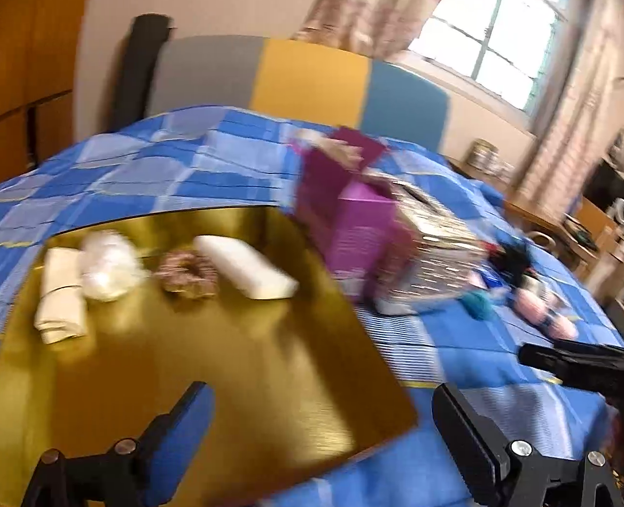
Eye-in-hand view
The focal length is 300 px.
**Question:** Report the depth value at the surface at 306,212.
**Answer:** 292 millimeters

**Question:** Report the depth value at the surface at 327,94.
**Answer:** 959 millimeters

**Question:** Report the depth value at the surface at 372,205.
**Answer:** 243 millimeters

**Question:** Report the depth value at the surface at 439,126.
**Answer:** 1082 millimeters

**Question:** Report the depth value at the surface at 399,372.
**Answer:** 240 millimeters

